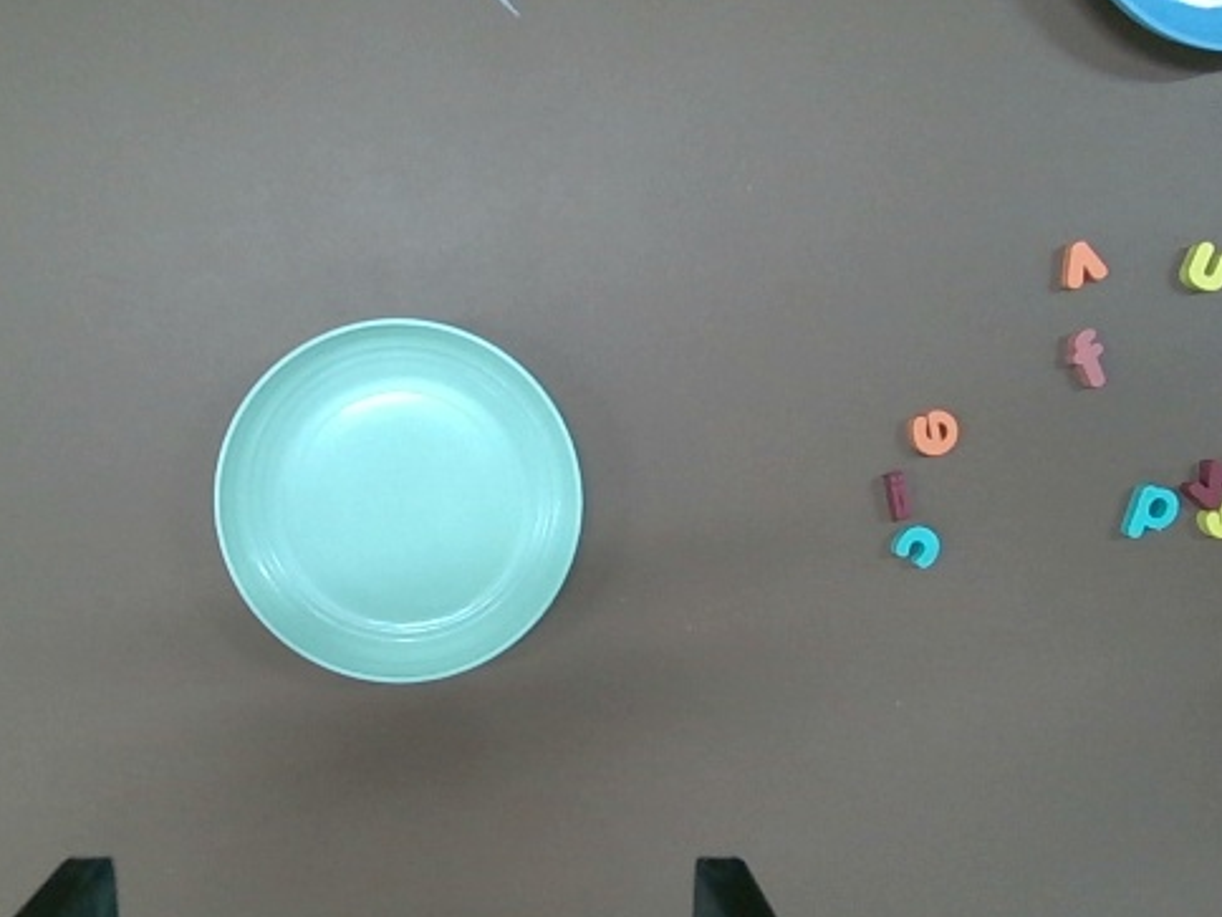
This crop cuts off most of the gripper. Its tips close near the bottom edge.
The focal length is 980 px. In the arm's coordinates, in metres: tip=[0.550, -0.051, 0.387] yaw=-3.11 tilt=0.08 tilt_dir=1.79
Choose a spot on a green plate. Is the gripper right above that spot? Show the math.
Green plate: pixel (402, 498)
Spot straight below the gripper: (441, 506)
Gap right in the picture: about -0.021 m
Gap up in the picture: about 0.004 m
Picture right, in the arm's axes = (cos(yaw), sin(yaw)) = (cos(-3.11), sin(-3.11)) = (-1.000, -0.032)
Picture up, in the arm's axes = (-sin(yaw), cos(yaw)) = (0.032, -1.000)
Move = gap right * picture right + gap up * picture up = -0.021 * (-1.000, -0.032) + 0.004 * (0.032, -1.000) = (0.021, -0.003) m
New position = tip + move = (0.550, -0.051) + (0.021, -0.003) = (0.571, -0.054) m
Distance to move = sqrt(0.021^2 + (-0.003)^2) = 0.021 m
Lined up (within 0.02 m)? 0.021 >= 0.02, so no
